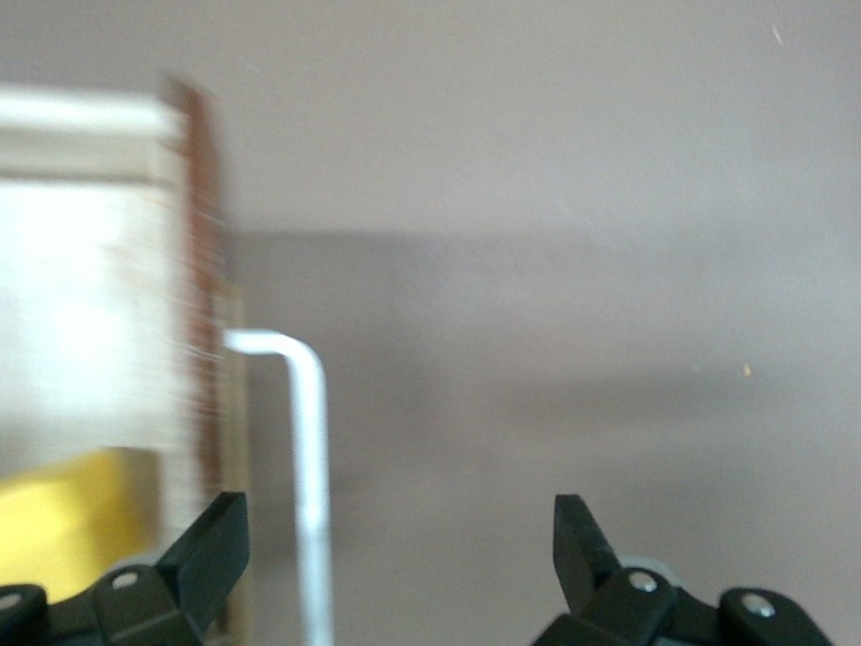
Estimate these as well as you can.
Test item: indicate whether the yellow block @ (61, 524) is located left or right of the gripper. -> Left, no doubt.
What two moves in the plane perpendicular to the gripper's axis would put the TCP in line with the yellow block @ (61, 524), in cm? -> It's 15.6 cm to the left and 3.0 cm down.
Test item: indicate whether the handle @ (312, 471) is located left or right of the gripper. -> Left, no doubt.
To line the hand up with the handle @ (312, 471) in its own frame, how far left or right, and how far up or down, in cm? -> To line the gripper up with the handle @ (312, 471) in its own frame, it should move 7.1 cm to the left and 4.9 cm down.
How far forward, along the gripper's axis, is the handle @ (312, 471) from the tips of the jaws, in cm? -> 17.9 cm in the pointing direction.
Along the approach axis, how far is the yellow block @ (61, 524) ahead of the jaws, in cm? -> Close to 6.2 cm.
